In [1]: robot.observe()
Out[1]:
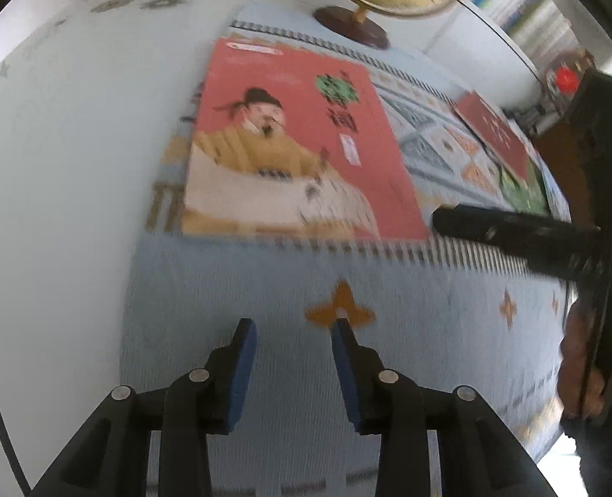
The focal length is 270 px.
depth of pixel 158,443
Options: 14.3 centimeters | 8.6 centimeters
8.6 centimeters
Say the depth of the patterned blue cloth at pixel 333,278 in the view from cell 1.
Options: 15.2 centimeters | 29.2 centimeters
15.2 centimeters
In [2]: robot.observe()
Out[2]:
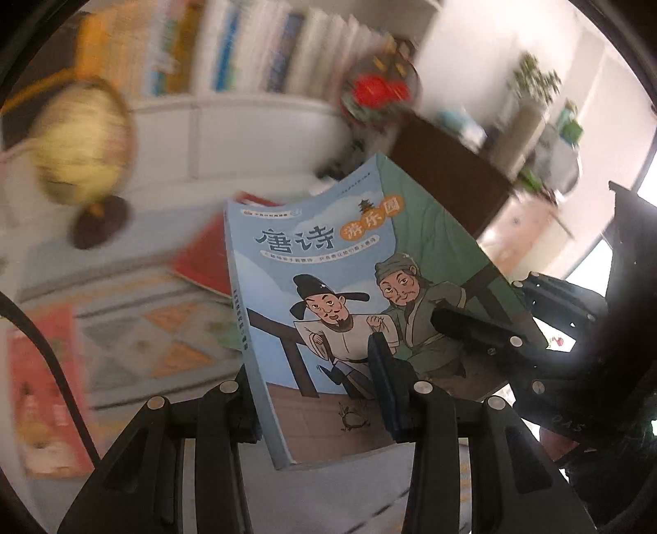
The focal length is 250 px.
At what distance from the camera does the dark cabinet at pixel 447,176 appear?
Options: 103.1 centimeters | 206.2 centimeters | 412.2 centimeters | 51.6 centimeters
51.6 centimeters
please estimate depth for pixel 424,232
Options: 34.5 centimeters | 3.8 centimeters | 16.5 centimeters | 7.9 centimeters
16.5 centimeters
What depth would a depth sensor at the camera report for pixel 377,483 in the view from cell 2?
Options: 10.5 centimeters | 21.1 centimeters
21.1 centimeters
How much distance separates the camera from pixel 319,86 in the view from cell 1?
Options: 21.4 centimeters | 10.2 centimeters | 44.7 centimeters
21.4 centimeters
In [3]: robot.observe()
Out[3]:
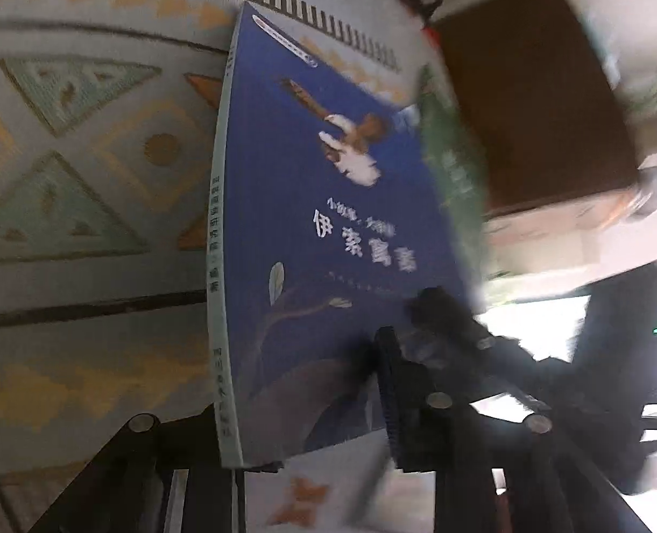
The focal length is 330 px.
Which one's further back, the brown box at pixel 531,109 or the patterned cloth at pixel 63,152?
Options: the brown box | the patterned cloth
the brown box
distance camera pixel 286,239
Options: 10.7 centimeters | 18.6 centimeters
10.7 centimeters
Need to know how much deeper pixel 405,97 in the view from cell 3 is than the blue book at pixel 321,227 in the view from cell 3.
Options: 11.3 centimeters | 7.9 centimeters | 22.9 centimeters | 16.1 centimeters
16.1 centimeters
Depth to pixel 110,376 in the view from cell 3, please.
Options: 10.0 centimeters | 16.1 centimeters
10.0 centimeters
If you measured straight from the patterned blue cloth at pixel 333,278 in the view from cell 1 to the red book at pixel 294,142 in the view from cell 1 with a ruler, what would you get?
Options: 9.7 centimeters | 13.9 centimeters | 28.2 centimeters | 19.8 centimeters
9.7 centimeters
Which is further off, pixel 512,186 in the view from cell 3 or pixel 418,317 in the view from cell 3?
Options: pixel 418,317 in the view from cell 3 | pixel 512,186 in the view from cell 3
pixel 512,186 in the view from cell 3
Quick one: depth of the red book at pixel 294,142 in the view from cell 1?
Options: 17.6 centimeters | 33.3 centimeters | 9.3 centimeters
17.6 centimeters
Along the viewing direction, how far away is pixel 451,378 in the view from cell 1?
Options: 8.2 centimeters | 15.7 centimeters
15.7 centimeters
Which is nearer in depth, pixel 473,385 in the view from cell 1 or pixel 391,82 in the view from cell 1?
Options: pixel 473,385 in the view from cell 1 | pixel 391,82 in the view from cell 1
pixel 473,385 in the view from cell 1
